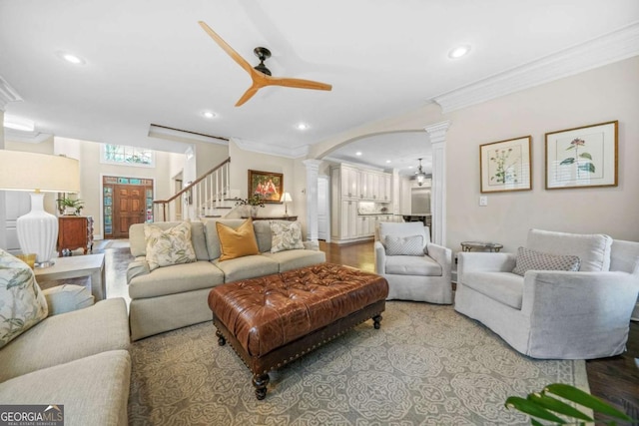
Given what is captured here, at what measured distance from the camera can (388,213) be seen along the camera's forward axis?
27.9 feet

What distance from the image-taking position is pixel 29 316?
1.21m

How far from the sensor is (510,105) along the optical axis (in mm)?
2766

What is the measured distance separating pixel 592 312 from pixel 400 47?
2.50 meters

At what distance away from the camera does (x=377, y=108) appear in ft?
11.6

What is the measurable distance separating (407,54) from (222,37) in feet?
5.51

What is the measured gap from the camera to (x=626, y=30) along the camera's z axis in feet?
6.70

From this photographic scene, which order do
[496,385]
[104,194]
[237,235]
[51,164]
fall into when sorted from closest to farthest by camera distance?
[496,385]
[51,164]
[237,235]
[104,194]

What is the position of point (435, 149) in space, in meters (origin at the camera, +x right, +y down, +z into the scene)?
(1.59, -0.87, 3.37)

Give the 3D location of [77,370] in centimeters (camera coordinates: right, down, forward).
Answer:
(-92, 60, 93)

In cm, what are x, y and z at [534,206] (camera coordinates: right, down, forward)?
(231, -8, 265)

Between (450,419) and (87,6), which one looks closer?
(450,419)

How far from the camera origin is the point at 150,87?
2.92m

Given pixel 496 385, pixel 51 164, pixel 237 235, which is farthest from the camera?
pixel 237 235

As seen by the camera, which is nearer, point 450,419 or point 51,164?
point 450,419

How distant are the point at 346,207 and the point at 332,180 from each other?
2.92 ft

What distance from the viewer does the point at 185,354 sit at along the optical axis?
5.97 feet

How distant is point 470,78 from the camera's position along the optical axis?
2752 mm

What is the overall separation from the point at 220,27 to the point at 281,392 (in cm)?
267

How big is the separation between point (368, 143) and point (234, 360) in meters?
4.93

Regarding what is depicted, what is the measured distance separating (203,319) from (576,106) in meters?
4.12

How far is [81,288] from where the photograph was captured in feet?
5.19

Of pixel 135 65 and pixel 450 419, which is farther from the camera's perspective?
pixel 135 65
